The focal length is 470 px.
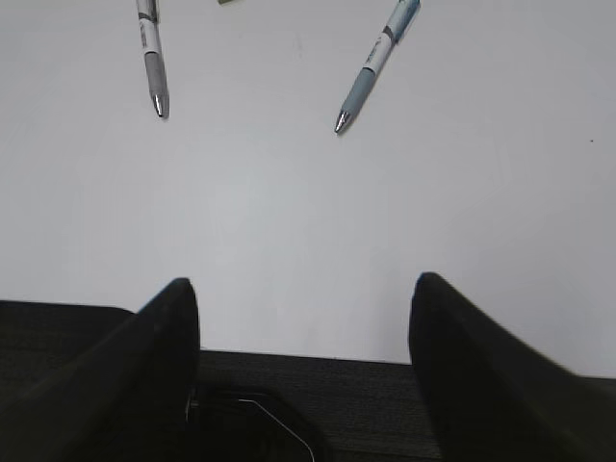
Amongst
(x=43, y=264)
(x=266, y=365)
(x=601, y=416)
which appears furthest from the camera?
(x=266, y=365)

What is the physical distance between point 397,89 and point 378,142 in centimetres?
4.6

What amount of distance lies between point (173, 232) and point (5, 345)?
948 millimetres

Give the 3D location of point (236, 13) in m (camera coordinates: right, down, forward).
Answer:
(-0.059, -0.161, 0.384)

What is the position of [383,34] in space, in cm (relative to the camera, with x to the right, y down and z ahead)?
(5.6, -13.6, 35.9)

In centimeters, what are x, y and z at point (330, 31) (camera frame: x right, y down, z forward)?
(1.6, -14.3, 37.3)

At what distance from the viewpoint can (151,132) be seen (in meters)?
0.359

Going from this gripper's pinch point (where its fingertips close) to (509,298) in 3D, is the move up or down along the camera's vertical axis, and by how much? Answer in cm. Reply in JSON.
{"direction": "down", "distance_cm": 3.0}

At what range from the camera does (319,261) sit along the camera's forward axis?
1.054 feet

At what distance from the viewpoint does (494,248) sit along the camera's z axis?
31.5 cm

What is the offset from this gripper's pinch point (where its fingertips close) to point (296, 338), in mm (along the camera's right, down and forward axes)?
(-7, 56, 187)

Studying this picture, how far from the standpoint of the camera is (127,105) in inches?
14.44

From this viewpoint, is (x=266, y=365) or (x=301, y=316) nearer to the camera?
(x=301, y=316)

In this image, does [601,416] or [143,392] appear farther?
[143,392]

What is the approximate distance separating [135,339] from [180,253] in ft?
0.818

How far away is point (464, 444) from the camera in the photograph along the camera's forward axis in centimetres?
8.8

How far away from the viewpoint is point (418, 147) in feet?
1.114

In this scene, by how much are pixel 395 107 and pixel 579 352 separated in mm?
202

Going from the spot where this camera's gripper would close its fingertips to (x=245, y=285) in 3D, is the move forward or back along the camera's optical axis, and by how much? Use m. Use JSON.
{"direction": "forward", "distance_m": 0.200}

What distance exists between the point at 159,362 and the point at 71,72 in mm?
357

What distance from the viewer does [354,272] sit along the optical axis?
12.50 inches

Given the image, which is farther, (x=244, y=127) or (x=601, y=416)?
(x=244, y=127)

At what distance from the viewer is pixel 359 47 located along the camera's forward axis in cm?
36.7

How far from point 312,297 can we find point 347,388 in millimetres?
743

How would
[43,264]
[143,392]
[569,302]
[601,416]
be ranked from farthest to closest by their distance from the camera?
[43,264], [569,302], [143,392], [601,416]

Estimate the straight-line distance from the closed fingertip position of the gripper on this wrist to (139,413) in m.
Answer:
0.049

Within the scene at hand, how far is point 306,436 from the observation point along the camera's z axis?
91.8 centimetres
